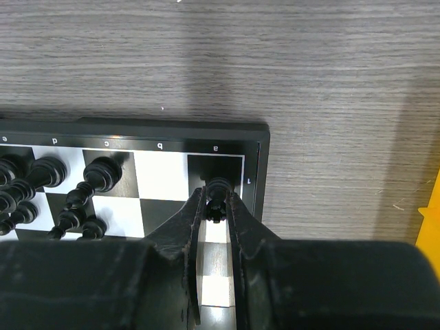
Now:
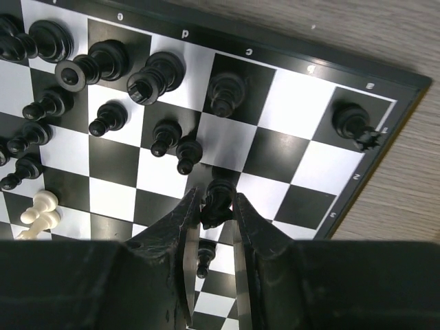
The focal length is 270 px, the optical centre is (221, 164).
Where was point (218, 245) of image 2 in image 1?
hidden
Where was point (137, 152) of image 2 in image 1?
hidden
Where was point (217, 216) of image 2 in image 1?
moved
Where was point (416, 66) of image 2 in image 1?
[263, 118]
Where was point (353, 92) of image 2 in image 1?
[205, 156]
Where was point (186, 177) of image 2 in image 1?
hidden
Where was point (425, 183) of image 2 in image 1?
[329, 215]
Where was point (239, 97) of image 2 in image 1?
[105, 182]
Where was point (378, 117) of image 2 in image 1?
[238, 172]
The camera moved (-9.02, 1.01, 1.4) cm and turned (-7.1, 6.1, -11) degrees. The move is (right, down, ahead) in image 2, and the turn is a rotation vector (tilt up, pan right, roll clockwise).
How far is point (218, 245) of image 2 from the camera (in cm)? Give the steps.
Match in image 1: hidden, so can't triangulate
Depth ≈ 20.0 cm
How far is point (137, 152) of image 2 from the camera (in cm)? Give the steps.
Match in image 1: hidden, so can't triangulate
Depth ≈ 16.4 cm
